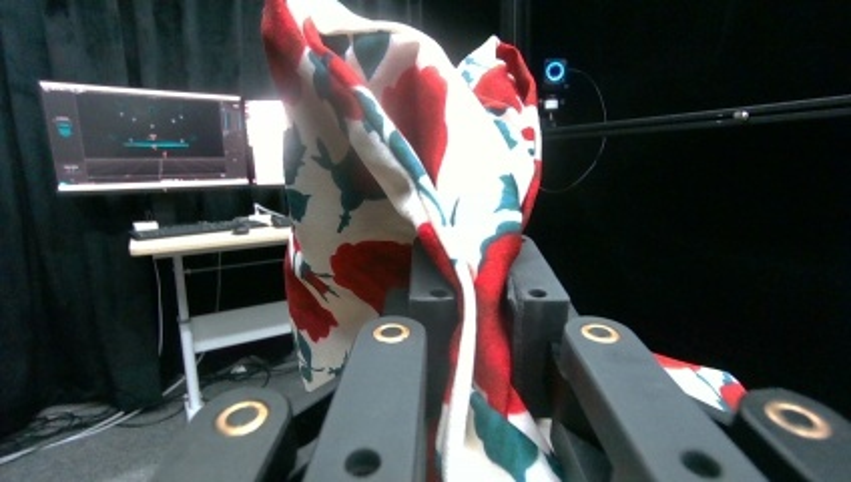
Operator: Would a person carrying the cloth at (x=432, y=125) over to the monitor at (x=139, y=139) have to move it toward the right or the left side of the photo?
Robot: left
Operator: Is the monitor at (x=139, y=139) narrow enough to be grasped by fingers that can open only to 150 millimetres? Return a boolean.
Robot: false
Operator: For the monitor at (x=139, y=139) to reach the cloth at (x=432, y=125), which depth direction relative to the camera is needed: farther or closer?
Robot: closer
